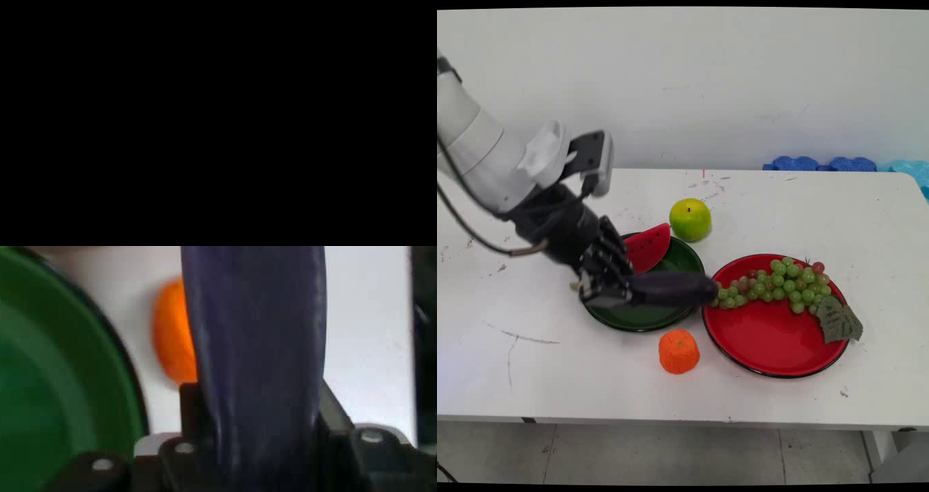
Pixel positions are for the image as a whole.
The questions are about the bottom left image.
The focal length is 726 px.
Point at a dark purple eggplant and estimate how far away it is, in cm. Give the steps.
Position in the image: (254, 279)
Endpoints: (186, 297), (325, 288)
Apparent span = √((325 - 186)² + (297 - 288)²) = 139 px
Real span ≈ 3.2 cm
Distance from the camera = focal length × real span / apparent span = 726 × 3.2 / 139 = 16.7 cm
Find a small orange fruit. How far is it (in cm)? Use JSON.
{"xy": [172, 333], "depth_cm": 32.2}
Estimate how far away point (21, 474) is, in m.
0.343
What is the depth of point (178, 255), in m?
0.372
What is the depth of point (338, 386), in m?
0.365
